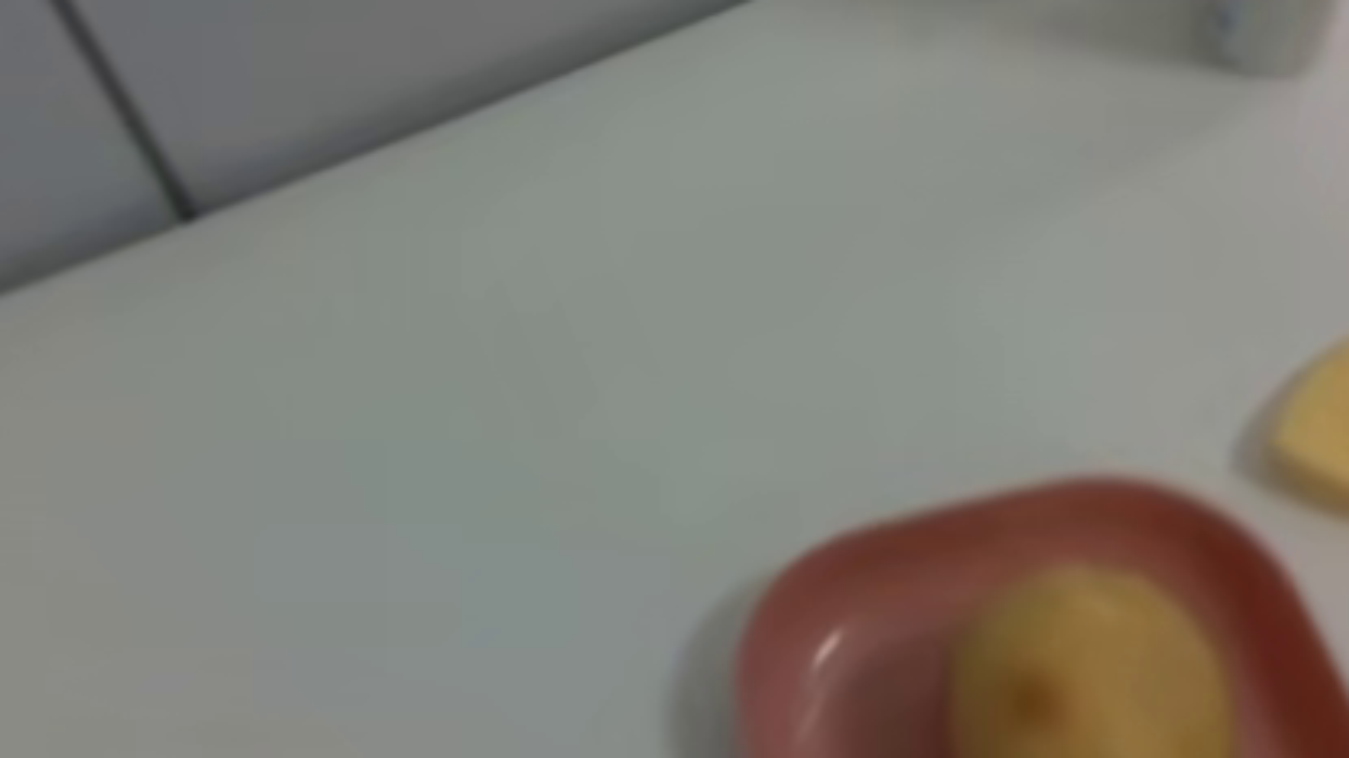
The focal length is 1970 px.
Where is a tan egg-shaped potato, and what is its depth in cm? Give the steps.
Pixel: (1093, 704)
Endpoints: (950, 743), (1233, 743)
Size in pixels = 1233 - 950 = 283 px
True size ≈ 6.1 cm
Distance from the camera = focal length · true size / size in pixels = 1970 · 6.1 / 283 = 42.5 cm
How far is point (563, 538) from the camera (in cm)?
51.2
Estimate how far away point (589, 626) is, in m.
0.50
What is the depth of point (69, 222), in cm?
57.9
